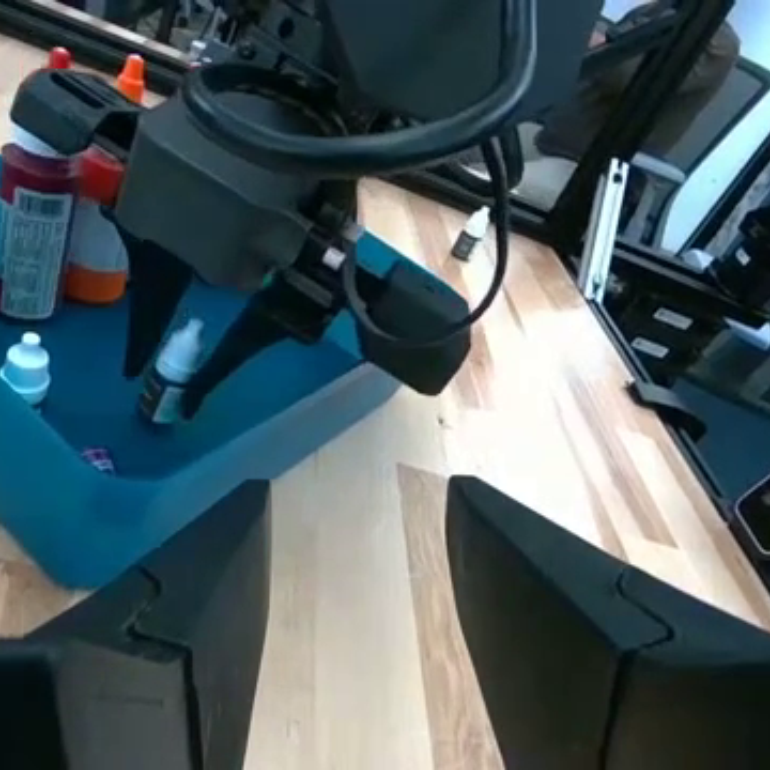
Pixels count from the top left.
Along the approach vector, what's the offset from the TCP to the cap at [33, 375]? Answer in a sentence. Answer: The forward offset of the cap at [33, 375] from the gripper's fingertips along the gripper's axis is 14.3 cm.
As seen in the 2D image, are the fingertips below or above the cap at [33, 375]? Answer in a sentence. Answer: The fingertips appear below the cap at [33, 375] in the 2D image.
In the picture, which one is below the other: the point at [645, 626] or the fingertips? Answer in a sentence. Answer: In the picture, the point at [645, 626] is below the fingertips.
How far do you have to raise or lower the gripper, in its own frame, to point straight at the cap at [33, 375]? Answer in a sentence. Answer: The gripper's vertical error to the cap at [33, 375], expressed in its own frame, is 2.5 cm down.
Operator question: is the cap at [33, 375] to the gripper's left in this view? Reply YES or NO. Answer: YES
